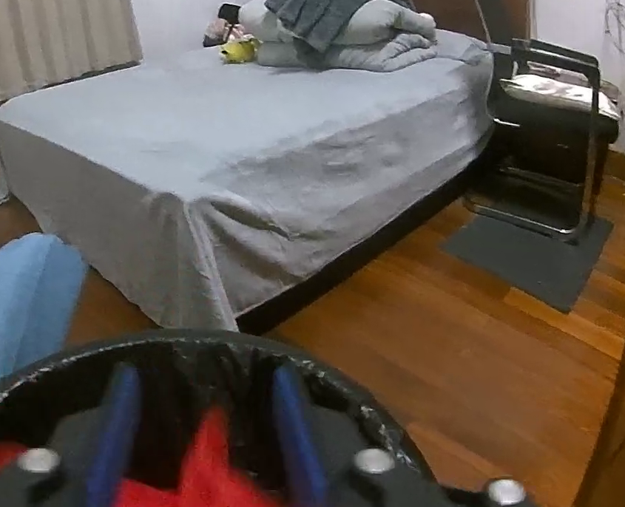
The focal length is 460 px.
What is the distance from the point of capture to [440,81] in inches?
58.31

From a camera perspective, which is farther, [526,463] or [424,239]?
[424,239]

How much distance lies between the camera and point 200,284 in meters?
0.826

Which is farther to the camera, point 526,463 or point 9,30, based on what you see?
point 9,30

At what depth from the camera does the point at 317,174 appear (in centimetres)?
102.4

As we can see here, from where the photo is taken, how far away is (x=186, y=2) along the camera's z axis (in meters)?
2.757

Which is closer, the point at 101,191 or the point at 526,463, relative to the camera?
the point at 526,463

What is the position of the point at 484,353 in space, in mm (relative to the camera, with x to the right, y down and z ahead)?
(426, 232, 1023)

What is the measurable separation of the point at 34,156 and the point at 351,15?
1.256m

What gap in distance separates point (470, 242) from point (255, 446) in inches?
49.81

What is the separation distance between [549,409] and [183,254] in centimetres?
85.0

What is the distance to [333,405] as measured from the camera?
0.295 metres

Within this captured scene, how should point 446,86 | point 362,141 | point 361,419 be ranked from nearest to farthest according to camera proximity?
1. point 361,419
2. point 362,141
3. point 446,86

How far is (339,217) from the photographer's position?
1108 mm

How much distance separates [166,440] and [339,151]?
849 mm

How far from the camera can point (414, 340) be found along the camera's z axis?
1.071 m

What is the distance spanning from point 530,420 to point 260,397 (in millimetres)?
777

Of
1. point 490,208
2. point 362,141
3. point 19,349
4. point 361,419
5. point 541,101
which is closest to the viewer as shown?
point 361,419

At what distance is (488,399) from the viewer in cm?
90.5

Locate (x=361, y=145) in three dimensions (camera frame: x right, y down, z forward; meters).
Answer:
(0.130, -0.270, 1.130)

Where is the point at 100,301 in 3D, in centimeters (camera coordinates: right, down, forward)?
(-59.4, 13.7, 117.2)

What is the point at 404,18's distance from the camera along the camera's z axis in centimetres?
158.1

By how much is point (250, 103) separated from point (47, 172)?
708 millimetres
